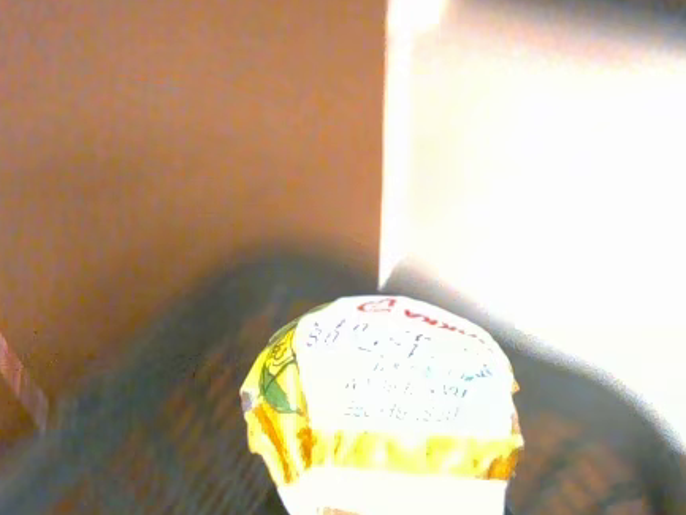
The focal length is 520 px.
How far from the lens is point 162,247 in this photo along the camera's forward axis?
14.06 inches

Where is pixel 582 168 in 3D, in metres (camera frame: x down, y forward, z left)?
(-0.084, 0.469, -0.227)

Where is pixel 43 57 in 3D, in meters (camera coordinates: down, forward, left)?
(-0.110, 0.298, 0.164)

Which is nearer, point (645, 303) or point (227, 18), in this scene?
point (227, 18)

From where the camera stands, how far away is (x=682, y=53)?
0.370m

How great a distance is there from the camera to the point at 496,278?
609mm

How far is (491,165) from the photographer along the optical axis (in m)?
0.532

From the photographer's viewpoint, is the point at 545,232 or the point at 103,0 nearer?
the point at 103,0

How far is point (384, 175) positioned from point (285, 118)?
194 millimetres

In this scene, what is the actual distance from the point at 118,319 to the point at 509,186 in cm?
39.0

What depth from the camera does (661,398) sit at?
0.540 meters

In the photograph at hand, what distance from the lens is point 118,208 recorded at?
334mm

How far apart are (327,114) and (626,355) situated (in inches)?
16.23

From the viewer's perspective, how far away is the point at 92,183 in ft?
1.053

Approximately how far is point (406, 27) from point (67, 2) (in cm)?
31.5

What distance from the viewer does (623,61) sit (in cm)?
40.0

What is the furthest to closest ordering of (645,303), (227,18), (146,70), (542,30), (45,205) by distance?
(645,303) > (542,30) > (227,18) > (146,70) > (45,205)

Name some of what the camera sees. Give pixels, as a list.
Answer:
- yellow-and-white packet (387, 404)
